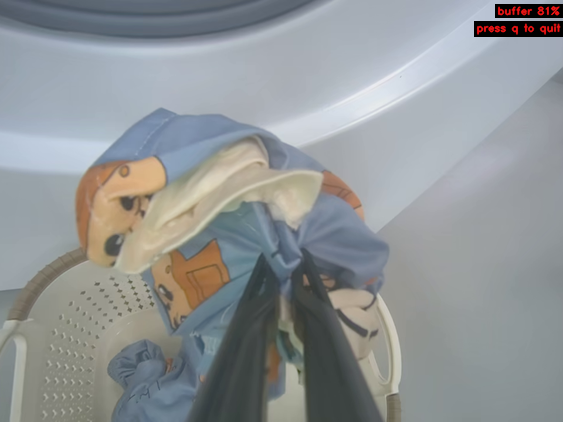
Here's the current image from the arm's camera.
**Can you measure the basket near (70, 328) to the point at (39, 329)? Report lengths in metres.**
Roughly 0.031 metres.

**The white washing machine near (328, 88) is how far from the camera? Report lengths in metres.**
Roughly 0.193 metres from the viewpoint.

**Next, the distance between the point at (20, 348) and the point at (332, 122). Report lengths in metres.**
That's roughly 0.278 metres.

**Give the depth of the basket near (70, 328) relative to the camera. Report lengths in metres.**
The depth is 0.247 metres.

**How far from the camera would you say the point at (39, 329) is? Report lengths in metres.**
Somewhere near 0.218 metres.

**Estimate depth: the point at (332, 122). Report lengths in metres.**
Roughly 0.208 metres.

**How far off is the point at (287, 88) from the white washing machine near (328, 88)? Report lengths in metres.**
They're about 0.028 metres apart.

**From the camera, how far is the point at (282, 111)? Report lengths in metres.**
It's roughly 0.200 metres from the lens.

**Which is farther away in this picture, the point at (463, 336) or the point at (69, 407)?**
The farther one is the point at (463, 336).

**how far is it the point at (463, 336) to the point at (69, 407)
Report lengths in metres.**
I get 0.529 metres.

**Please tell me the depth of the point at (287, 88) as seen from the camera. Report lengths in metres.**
It's 0.188 metres away.

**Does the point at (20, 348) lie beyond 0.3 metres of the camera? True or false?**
False.

